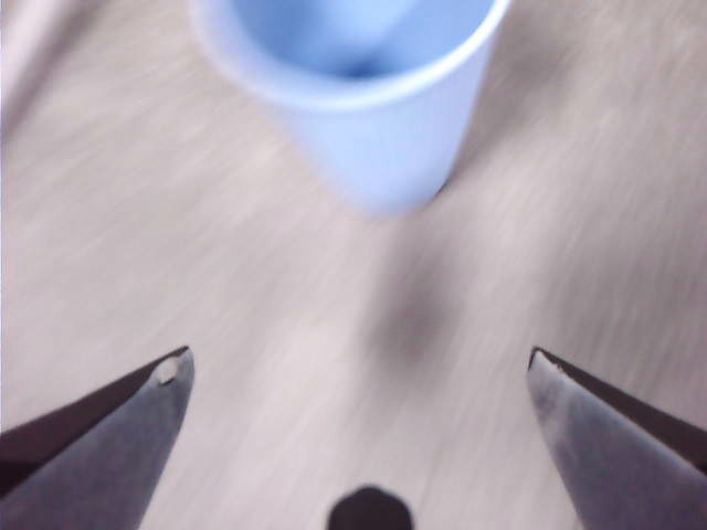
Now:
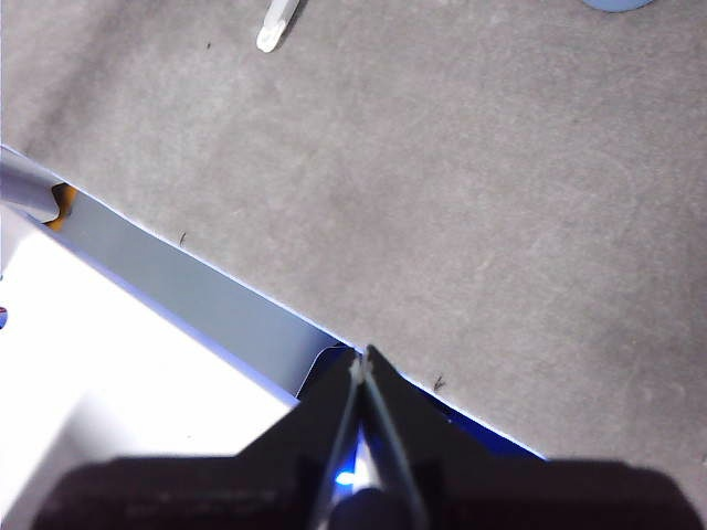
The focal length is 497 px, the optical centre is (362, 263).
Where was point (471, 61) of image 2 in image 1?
[229, 250]
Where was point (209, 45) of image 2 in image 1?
out of view
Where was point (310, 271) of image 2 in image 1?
out of view
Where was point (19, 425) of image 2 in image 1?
out of view
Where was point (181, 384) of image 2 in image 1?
out of view
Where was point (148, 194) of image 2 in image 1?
out of view
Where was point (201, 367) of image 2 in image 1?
out of view
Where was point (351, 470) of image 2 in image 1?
moved
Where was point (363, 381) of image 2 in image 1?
on the gripper
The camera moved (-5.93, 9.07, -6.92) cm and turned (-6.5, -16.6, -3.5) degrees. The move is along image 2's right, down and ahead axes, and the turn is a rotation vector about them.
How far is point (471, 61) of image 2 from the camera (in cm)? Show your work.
In image 1: (229, 250)
Lens distortion: small
With the camera's turn undone = (229, 250) rotated by (6.5, 16.6, 3.5) degrees = (378, 191)
Parallax in y = 191 - 61 = 130 px
Pixels from centre = 191 - 263 = -72 px
Depth = (focal length · move down - pixels from centre · move ahead) / parallax = (497 · 9.07 - (-72) · (-6.92)) / 130 = (4507.79 - 498.24) / 130 = 4009.55 / 130 = 30.8 cm
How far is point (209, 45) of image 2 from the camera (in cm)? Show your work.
In image 1: out of view, so can't triangulate
Depth ≈ 40.4 cm
